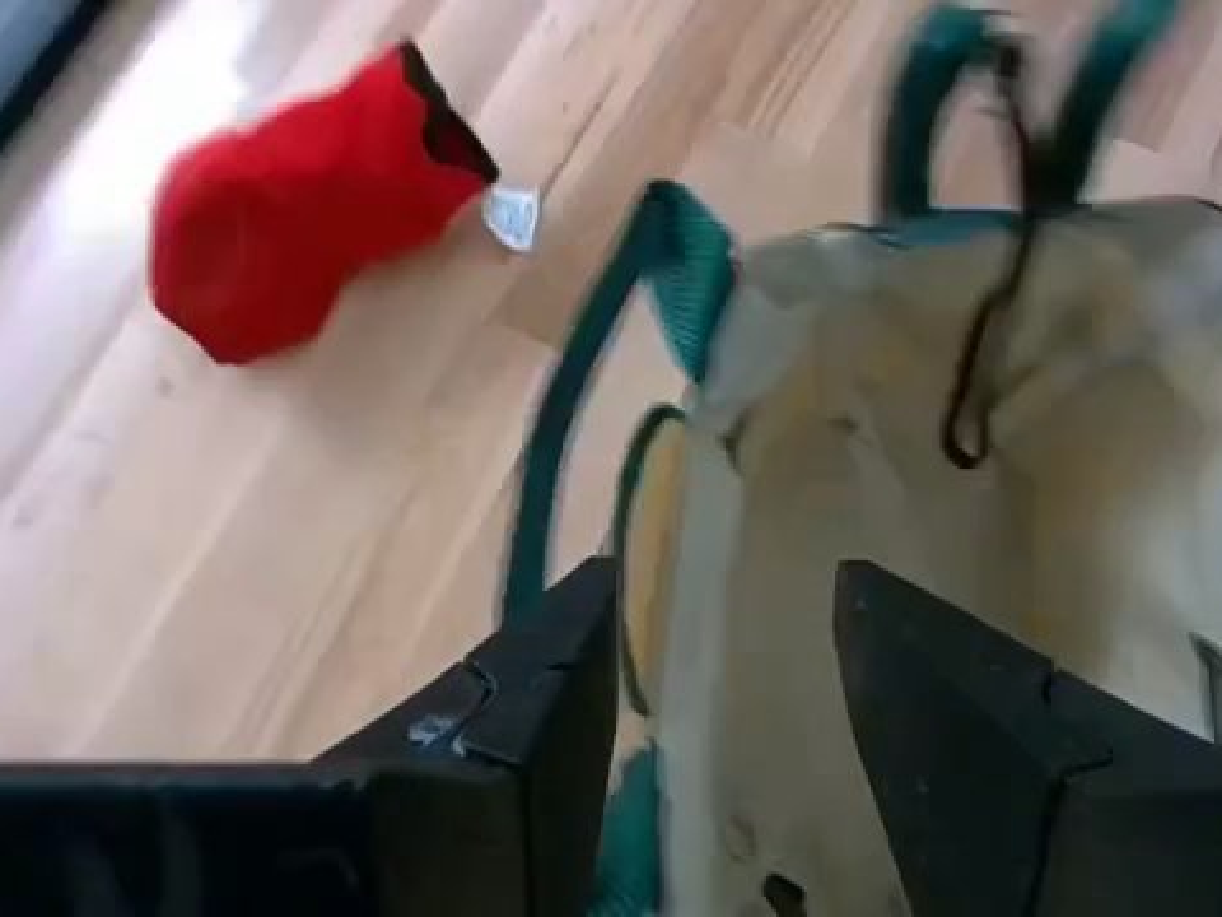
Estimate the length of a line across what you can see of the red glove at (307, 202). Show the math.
Actual size ≈ 12.1 cm
Edges: (159, 304), (447, 108)
Apparent size = √((447 - 159)² + (304 - 108)²) = 348 px
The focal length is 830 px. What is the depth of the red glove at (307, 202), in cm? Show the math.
Distance = focal length · actual size / apparent size = 830 · 12.1 / 348 = 28.9 cm
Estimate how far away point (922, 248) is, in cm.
17.2
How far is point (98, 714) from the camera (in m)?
0.303
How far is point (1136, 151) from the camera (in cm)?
32.5
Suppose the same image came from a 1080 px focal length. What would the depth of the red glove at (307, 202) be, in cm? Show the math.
Distance = focal length · actual size / apparent size = 1080 · 12.1 / 348 = 37.6 cm
